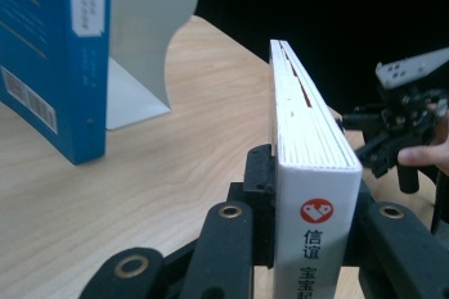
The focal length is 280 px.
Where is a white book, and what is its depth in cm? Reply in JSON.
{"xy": [319, 167], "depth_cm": 6.5}
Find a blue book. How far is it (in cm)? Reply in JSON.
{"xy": [48, 34], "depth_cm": 17.8}
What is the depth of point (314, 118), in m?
0.091
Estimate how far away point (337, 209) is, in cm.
6.9
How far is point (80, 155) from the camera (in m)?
0.241
